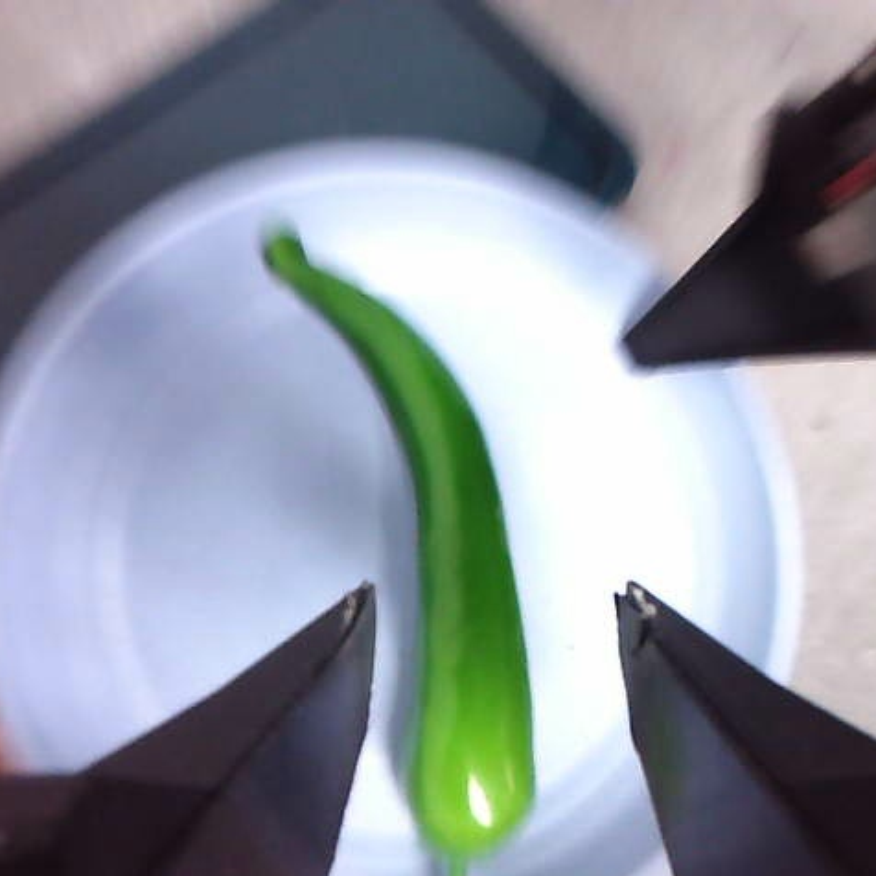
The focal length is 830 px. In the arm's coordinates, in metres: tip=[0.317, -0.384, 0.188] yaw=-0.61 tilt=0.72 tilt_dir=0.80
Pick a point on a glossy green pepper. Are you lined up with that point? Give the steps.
Glossy green pepper: at (472, 772)
Where the gripper would land, going straight down: (449, 669)
Error right in the picture ≈ 0.006 m
Error up in the picture ≈ -0.025 m
Picture right, in the arm's axes = (cos(yaw), sin(yaw)) = (cos(-0.61), sin(-0.61)) = (0.820, -0.573)
Picture up, in the arm's axes = (-sin(yaw), cos(yaw)) = (0.573, 0.820)
Move = error right × picture right + error up × picture up = 0.006 × (0.820, -0.573) + (-0.025) × (0.573, 0.820) = (-0.009, -0.024) m
New position = tip + move = (0.317, -0.384) + (-0.009, -0.024) = (0.308, -0.408) m
Length of the move = √((-0.009)² + (-0.024)²) = 0.026 m
Lined up (within 0.02 m)? 0.026 ≥ 0.02, so no
